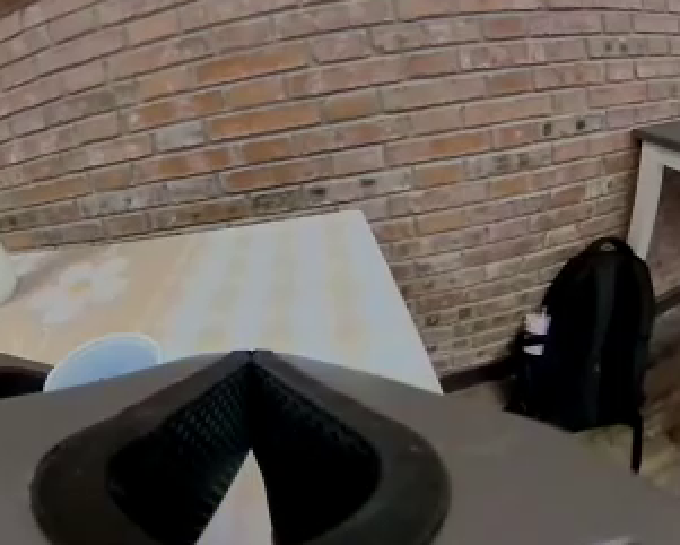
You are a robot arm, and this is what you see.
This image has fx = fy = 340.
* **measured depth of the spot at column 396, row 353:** 32.1 cm.
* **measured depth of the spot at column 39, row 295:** 42.2 cm.
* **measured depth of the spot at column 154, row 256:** 50.9 cm.
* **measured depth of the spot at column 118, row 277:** 46.2 cm.
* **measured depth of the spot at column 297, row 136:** 65.8 cm.
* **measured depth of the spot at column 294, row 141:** 66.2 cm.
